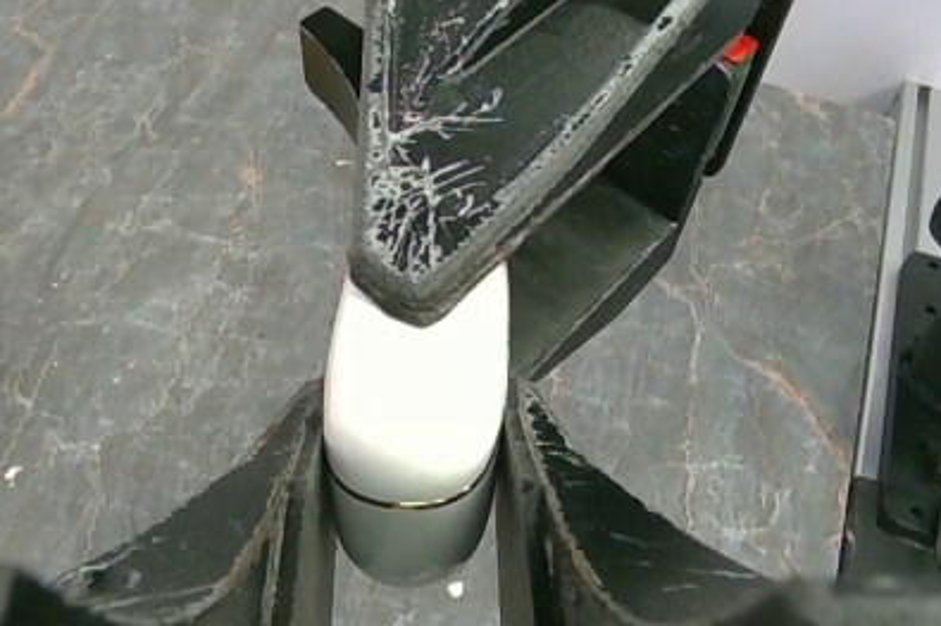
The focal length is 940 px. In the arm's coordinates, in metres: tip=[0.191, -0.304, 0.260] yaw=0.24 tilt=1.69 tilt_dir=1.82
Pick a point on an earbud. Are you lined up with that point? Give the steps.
Earbud: pixel (415, 396)
Going straight down, the gripper lands at: (422, 403)
Gap right in the picture ~ -0.001 m
Gap up in the picture ~ -0.025 m
Picture right, in the arm's axes = (cos(yaw), sin(yaw)) = (cos(0.24), sin(0.24)) = (0.971, 0.238)
Picture up, in the arm's axes = (-sin(yaw), cos(yaw)) = (-0.238, 0.971)
Move = gap right * picture right + gap up * picture up = -0.001 * (0.971, 0.238) + (-0.025) * (-0.238, 0.971) = (0.005, -0.025) m
Goal = tip + move = (0.191, -0.304) + (0.005, -0.025) = (0.196, -0.329) m
Distance to move = sqrt(0.005**2 + (-0.025)**2) = 0.025 m
Lined up (within 0.02 m)? 0.025 >= 0.02, so no
